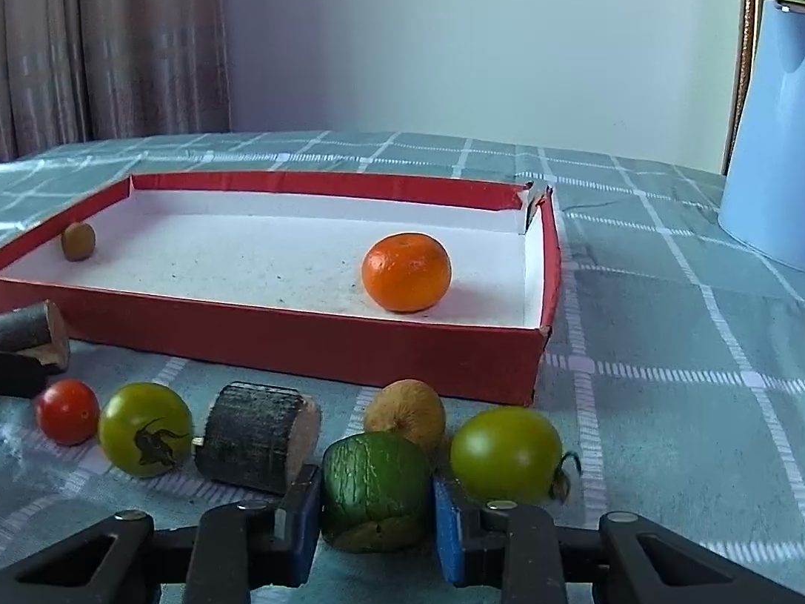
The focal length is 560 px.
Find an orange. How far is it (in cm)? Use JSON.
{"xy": [406, 272], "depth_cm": 26.8}
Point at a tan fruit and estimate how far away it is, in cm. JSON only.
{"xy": [406, 413], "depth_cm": 18.3}
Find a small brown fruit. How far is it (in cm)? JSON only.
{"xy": [78, 240], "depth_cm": 33.8}
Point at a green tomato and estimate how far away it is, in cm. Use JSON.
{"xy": [506, 455], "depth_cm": 16.2}
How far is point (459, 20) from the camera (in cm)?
101.6
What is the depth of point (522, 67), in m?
1.008
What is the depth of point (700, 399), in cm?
21.7
